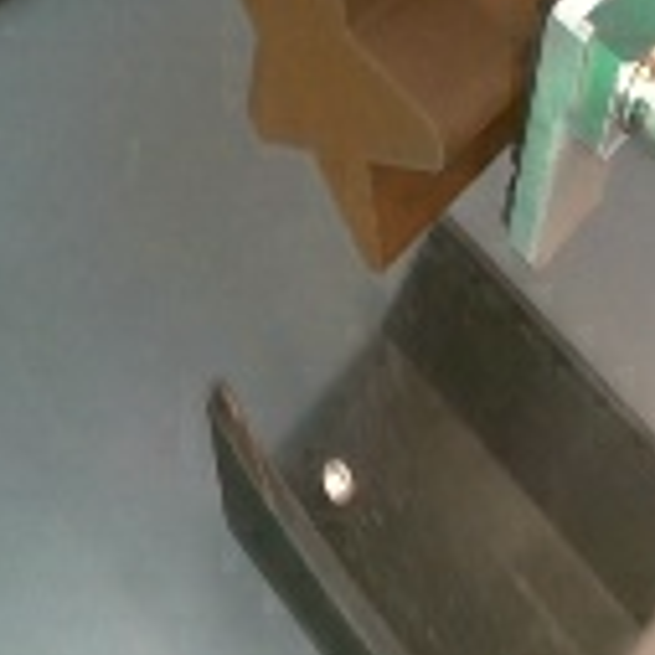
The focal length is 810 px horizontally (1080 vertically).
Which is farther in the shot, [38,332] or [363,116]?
[38,332]

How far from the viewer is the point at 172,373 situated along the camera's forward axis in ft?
0.99

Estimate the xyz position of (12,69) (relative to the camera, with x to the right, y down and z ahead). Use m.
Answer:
(-0.135, -0.084, 0.349)

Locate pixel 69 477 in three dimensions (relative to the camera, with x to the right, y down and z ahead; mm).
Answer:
(-88, 38, 285)

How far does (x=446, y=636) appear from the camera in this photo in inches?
10.31

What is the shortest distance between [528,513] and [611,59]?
198 mm

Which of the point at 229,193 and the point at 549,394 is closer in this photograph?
the point at 549,394

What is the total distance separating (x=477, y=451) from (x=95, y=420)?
135mm

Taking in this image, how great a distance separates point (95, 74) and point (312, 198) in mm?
105

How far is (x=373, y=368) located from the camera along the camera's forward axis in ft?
0.97

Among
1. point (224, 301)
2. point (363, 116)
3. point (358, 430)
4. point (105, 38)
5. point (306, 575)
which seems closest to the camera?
point (363, 116)

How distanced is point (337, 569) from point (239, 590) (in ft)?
0.22

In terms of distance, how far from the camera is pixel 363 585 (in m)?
0.27

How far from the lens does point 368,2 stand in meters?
0.11

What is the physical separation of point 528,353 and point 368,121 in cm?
16.8

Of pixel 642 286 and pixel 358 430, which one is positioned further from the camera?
pixel 642 286

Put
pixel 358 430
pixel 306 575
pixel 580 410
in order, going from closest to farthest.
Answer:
pixel 306 575
pixel 580 410
pixel 358 430

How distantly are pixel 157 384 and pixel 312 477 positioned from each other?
0.06 meters

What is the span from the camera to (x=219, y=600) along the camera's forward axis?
27.1 centimetres

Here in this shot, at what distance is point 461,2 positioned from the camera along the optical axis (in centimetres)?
11.5

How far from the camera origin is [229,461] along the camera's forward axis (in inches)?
9.02

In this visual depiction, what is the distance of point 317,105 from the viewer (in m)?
0.13

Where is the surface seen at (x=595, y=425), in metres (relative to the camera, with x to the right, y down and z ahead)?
(0.089, 0.024, 0.264)
